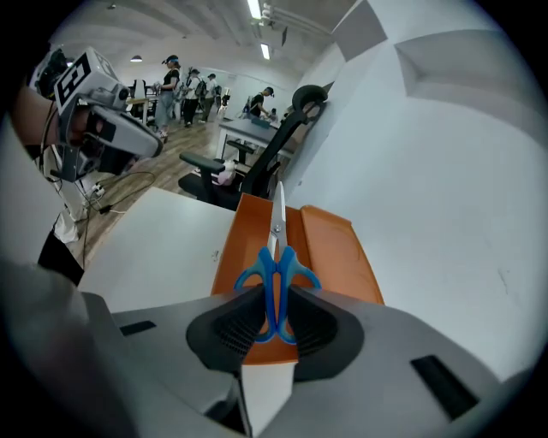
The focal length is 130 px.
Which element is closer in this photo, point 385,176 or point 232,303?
point 232,303

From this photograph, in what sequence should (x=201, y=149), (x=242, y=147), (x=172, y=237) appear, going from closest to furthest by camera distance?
(x=172, y=237), (x=242, y=147), (x=201, y=149)

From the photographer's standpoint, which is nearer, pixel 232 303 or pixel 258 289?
pixel 232 303

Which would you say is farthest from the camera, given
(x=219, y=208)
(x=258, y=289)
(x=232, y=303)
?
(x=219, y=208)

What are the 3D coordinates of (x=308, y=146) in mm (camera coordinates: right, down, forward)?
(171, -374, 601)

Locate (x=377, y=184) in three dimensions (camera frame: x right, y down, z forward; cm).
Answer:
(36.5, -12.6, 38.6)

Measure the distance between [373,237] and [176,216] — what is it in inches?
20.76

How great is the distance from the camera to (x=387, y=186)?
0.345 metres

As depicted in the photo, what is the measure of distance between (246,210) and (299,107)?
544 millimetres

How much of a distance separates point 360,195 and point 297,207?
0.308 metres

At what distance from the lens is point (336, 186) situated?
0.568 metres

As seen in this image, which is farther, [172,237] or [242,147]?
[242,147]

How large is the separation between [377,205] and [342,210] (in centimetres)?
16.2

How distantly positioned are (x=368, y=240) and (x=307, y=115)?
0.679 metres

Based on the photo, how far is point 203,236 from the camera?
213mm

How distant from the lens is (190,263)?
6.83 inches

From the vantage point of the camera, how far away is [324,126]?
48.0cm

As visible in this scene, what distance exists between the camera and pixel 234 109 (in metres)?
3.624

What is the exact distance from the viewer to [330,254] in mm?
207

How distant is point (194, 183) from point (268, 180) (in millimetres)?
479

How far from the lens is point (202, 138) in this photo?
97.82 inches

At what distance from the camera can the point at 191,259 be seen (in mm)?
178

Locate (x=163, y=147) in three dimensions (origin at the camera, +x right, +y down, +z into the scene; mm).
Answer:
(-1940, -1248, 1648)
